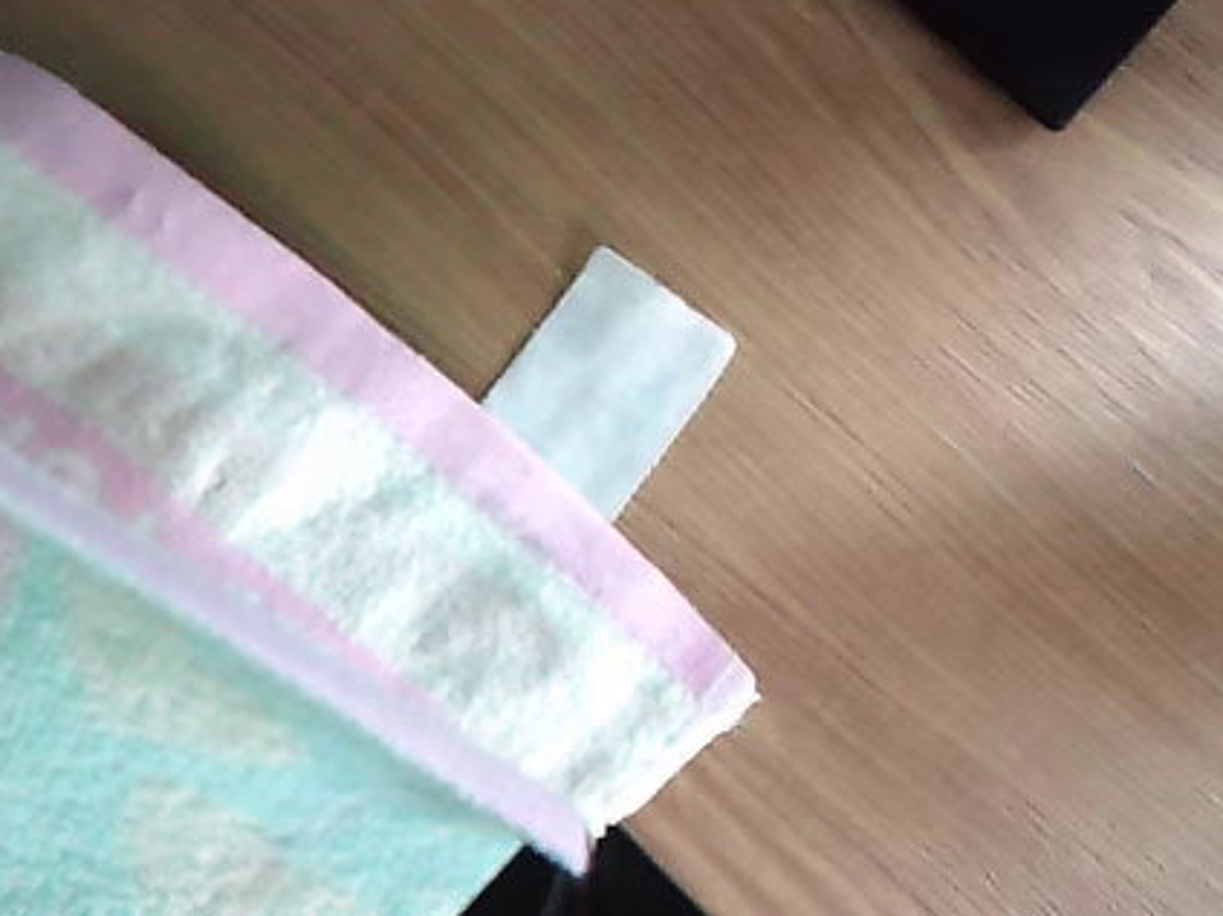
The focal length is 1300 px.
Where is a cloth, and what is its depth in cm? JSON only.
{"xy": [620, 362], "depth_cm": 22.0}
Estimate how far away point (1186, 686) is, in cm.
22.4
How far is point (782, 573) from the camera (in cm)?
21.8
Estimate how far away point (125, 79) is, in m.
0.217
